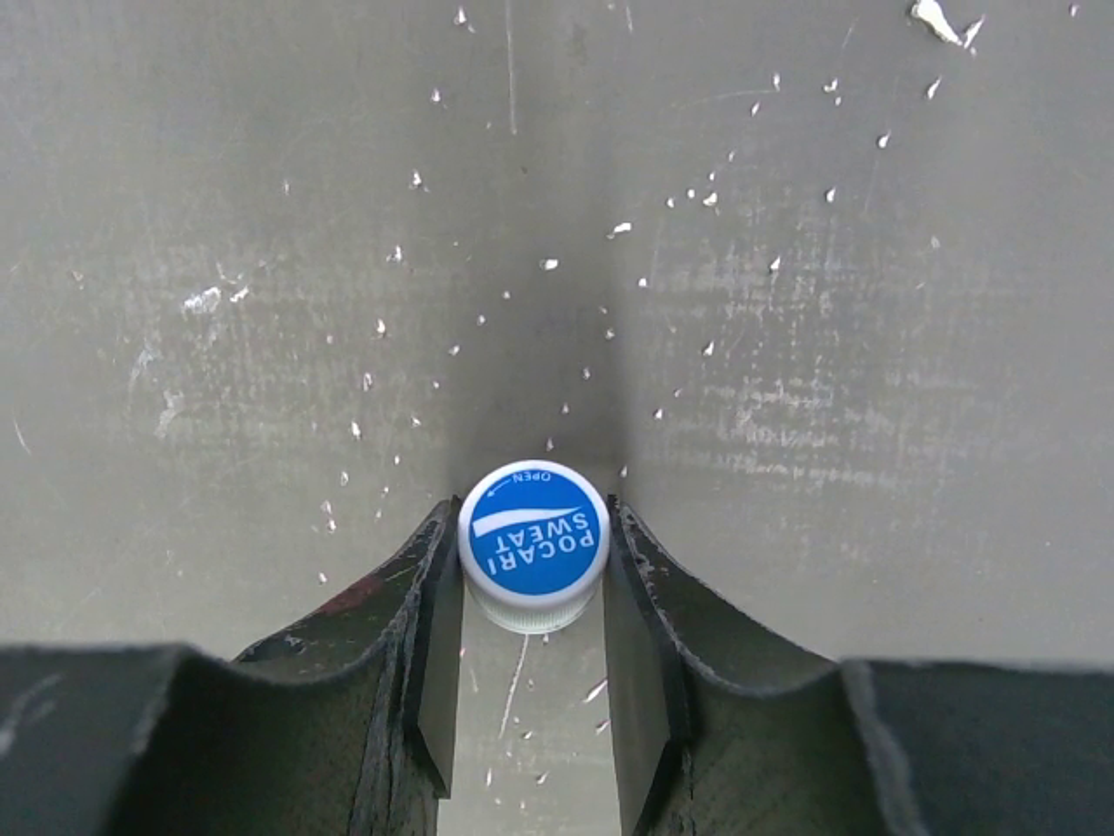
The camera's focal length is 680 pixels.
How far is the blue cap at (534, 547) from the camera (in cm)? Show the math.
True span ≈ 3.1 cm
Endpoints: (534, 460), (534, 633)
Span in pixels = 633 - 460 = 173 px
Distance from the camera = focal length · true span / span in pixels = 680 · 3.1 / 173 = 12.2 cm
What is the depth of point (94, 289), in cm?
14.4
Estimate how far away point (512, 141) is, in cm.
13.0
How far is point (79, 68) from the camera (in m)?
0.131
